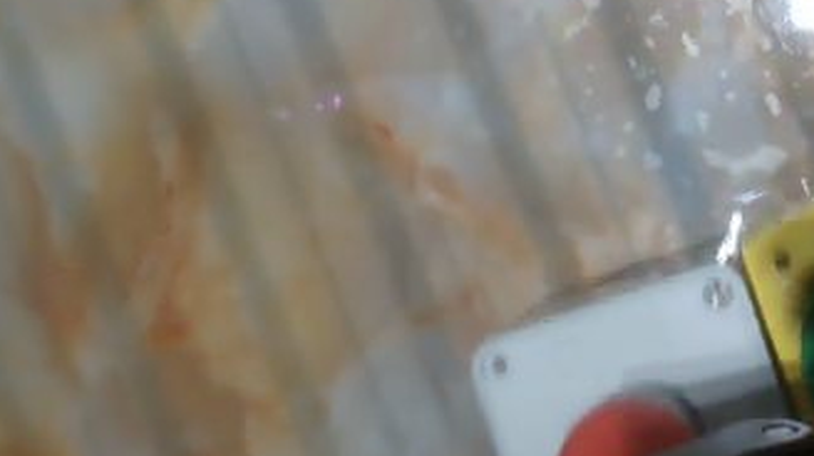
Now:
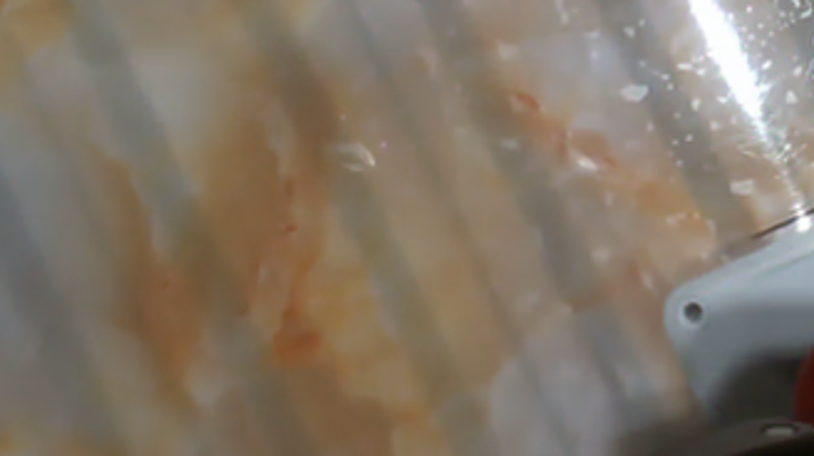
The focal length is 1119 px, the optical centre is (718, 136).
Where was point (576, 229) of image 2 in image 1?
[419, 250]
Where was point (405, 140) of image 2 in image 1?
[274, 157]
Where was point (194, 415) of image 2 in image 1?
[77, 381]
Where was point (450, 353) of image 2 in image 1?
[300, 349]
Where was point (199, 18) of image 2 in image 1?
[99, 31]
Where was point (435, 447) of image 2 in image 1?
[282, 430]
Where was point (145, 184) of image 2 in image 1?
[44, 176]
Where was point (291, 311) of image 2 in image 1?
[165, 299]
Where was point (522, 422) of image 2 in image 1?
[359, 416]
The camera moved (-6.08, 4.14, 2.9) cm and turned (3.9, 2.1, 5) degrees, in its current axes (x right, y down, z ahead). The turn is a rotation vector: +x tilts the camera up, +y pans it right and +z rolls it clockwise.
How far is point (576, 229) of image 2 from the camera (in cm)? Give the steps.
In image 1: (419, 250)
Lens distortion: small
Without the rotation = (419, 250) rotated by (-3.9, -2.1, -5) degrees = (386, 357)
Disparity in x = 386 − 576 = -190 px
Pixels from centre = 386 − 718 = -332 px
Depth = (focal length × move right − pixels from centre × move ahead) ÷ disparity = (1119 × (-6.08) − (-332) × 2.9) ÷ (-190) = (-6803.52 − (-962.8)) ÷ (-190) = -5840.72 ÷ (-190) = 30.7 cm
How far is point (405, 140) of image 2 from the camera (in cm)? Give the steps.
In image 1: (274, 157)
Lens distortion: small
Without the rotation = (274, 157) rotated by (-3.9, -2.1, -5) degrees = (231, 276)
Disparity in x = 231 − 405 = -174 px
Pixels from centre = 231 − 718 = -487 px
Depth = (focal length × move right − pixels from centre × move ahead) ÷ disparity = (1119 × (-6.08) − (-487) × 2.9) ÷ (-174) = (-6803.52 − (-1412.3)) ÷ (-174) = -5391.22 ÷ (-174) = 31.0 cm
